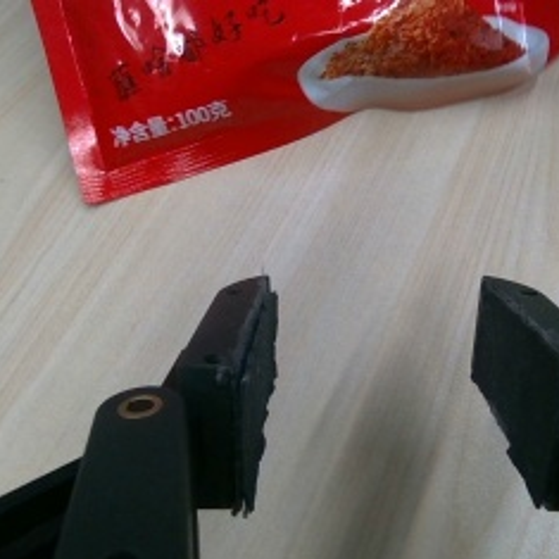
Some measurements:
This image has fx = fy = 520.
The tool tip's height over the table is 2.8 cm.
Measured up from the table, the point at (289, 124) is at 0.0 cm.
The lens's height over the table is 13.6 cm.
